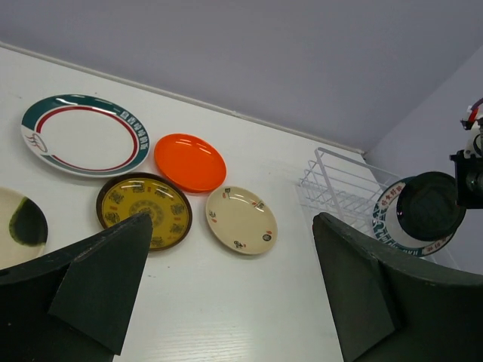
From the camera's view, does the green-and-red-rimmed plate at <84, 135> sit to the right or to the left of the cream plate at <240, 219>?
Left.
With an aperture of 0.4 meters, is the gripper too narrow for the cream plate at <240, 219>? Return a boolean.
False
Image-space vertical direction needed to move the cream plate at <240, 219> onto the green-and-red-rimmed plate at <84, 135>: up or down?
Up.
